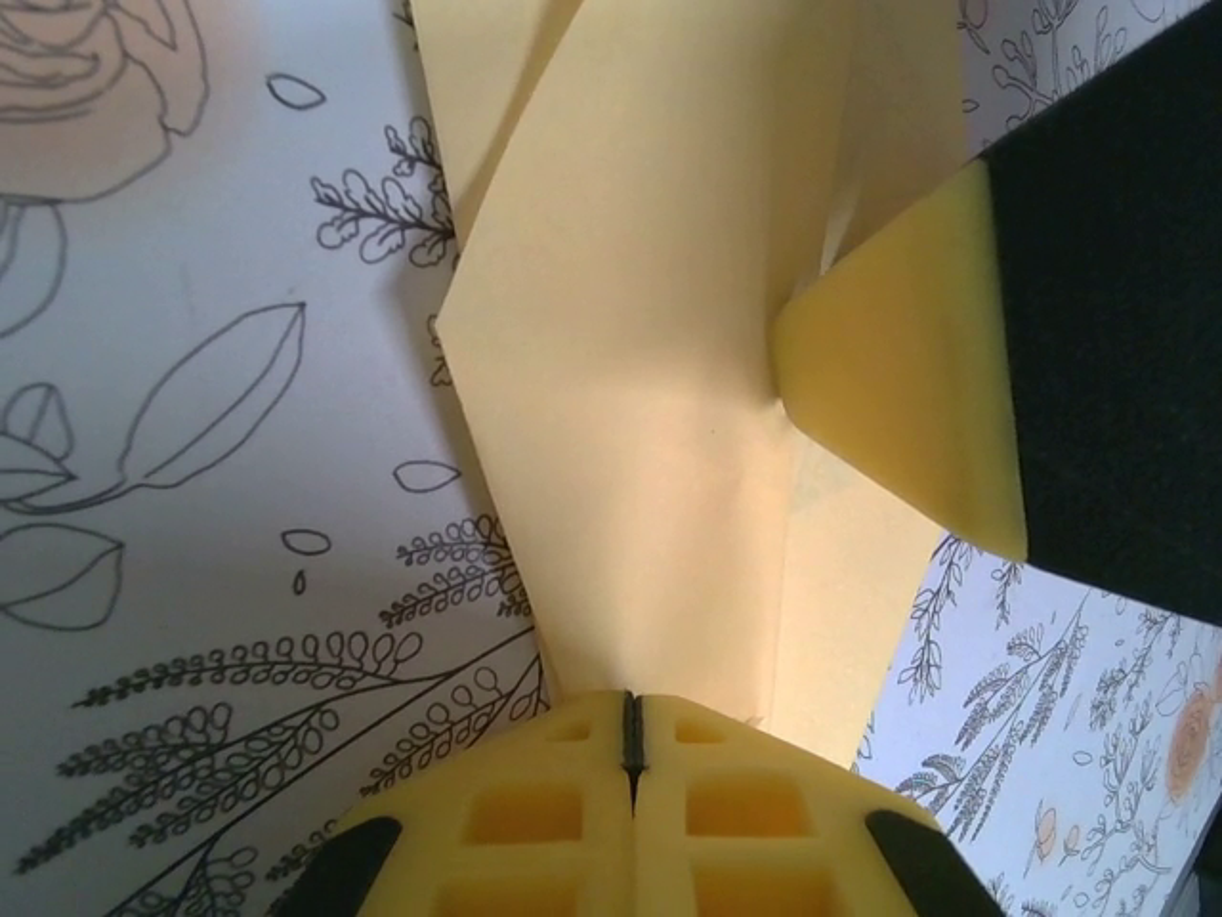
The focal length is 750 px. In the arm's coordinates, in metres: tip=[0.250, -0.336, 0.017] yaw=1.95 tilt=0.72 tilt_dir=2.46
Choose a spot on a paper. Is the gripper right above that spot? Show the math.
Paper: pixel (659, 453)
Spot straight below the gripper: (616, 722)
Gap right in the picture: about 0.003 m
Gap up in the picture: about 0.035 m
Picture right, in the arm's axes = (cos(yaw), sin(yaw)) = (cos(1.95), sin(1.95)) = (-0.370, 0.929)
Picture up, in the arm's axes = (-sin(yaw), cos(yaw)) = (-0.929, -0.370)
Move = gap right * picture right + gap up * picture up = 0.003 * (-0.370, 0.929) + 0.035 * (-0.929, -0.370) = (-0.034, -0.010) m
New position = tip + move = (0.250, -0.336) + (-0.034, -0.010) = (0.216, -0.346) m
Distance to move = sqrt((-0.034)^2 + (-0.010)^2) = 0.035 m
Lined up (within 0.02 m)? 0.035 >= 0.02, so no
